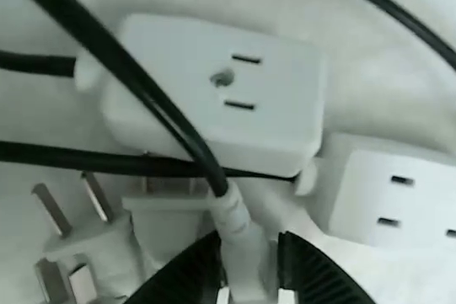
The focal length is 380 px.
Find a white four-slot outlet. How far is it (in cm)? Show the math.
Pixel: (409, 204)
Endpoints: (390, 246), (414, 147)
Size in the image = √((414 - 390)² + (246 - 147)²) = 102 px
Physical size ≈ 2.9 cm
Distance from the camera = focal length · physical size / size in the image = 380 · 2.9 / 102 = 10.8 cm
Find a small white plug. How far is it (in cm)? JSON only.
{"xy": [242, 245], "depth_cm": 10.6}
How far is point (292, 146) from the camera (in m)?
0.09
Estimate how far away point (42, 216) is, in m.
0.11
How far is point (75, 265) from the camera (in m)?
0.12
